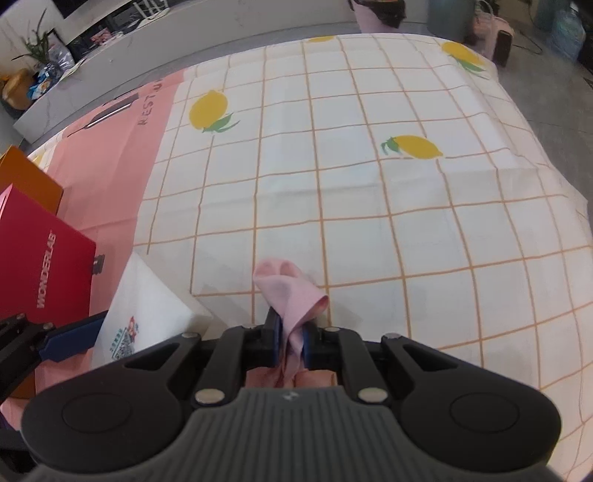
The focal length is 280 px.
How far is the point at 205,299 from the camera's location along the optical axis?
180mm

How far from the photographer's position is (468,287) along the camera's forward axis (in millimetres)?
147

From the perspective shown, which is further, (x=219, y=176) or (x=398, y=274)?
(x=219, y=176)

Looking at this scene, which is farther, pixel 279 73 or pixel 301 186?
pixel 279 73

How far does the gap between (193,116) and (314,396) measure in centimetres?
29.1

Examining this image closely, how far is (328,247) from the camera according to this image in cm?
17.7

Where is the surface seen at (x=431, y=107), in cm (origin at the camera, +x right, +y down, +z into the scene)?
(12.8, -13.1, 20.8)

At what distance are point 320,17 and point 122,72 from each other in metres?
1.186

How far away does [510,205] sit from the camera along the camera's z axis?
0.515 ft

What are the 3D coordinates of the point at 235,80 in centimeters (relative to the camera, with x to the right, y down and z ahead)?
(-6.5, -19.4, 27.2)

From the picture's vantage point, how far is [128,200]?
0.234 meters

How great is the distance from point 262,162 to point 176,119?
0.139 m

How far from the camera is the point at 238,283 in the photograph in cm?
17.9

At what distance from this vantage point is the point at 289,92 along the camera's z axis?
24.8cm

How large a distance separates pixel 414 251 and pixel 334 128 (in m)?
0.124

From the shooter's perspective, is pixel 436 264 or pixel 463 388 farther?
pixel 436 264

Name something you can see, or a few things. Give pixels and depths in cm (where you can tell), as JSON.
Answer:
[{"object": "bench", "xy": [408, 223], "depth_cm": 17.2}, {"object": "pink cloth", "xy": [293, 297]}]

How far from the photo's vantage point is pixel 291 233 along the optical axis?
18.6cm
